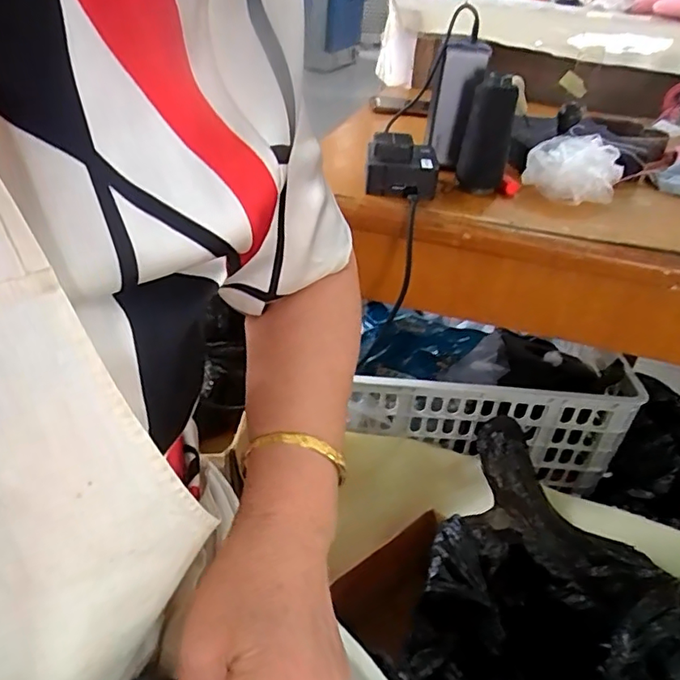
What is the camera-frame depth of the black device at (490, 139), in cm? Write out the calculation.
Opposite edges: (500, 75), (475, 192)
Physical size parallel to the image plane: about 11.9 cm
Size in the image = sqrt((500 - 475)^2 + (192 - 75)^2) = 120 px
Focal length: about 550 px
Depth = focal length * physical size / size in the image = 550 * 11.9 / 120 = 54.5 cm
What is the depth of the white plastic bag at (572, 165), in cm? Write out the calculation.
Opposite edges: (521, 174), (623, 174)
Physical size parallel to the image plane: about 10.6 cm
Size in the image = 623 - 521 = 102 px
Depth = focal length * physical size / size in the image = 550 * 10.6 / 102 = 57.2 cm
